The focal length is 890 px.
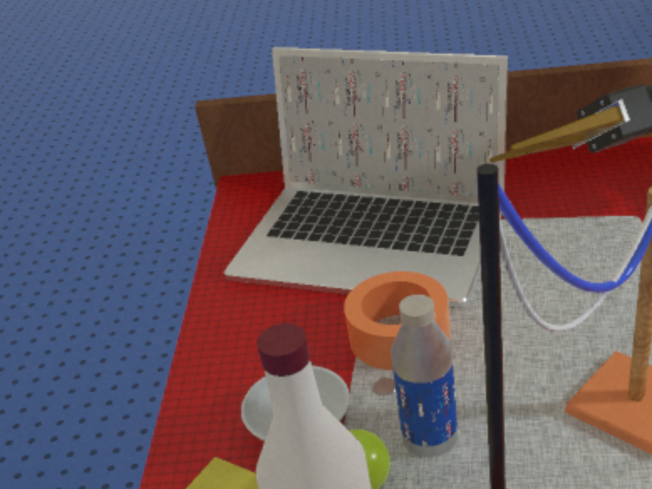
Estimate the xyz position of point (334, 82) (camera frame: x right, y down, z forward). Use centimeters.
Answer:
(1.2, -20.8, 117.5)

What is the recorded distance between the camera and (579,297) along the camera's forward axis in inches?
39.13

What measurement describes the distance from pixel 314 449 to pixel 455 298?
472mm

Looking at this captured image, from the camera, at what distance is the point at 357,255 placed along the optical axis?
3.618 feet

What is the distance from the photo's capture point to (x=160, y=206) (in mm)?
2788

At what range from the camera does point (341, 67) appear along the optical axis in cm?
116.4

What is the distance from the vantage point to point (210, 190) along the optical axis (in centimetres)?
283.1

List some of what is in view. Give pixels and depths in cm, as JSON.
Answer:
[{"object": "bottle", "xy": [424, 380], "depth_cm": 77.5}]

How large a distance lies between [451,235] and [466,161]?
105 millimetres

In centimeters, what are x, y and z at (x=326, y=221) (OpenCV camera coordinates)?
(0.1, -2.9, 117.4)

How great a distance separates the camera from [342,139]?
1.202 m

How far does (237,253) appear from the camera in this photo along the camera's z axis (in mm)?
1145

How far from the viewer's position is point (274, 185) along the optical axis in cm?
129.9
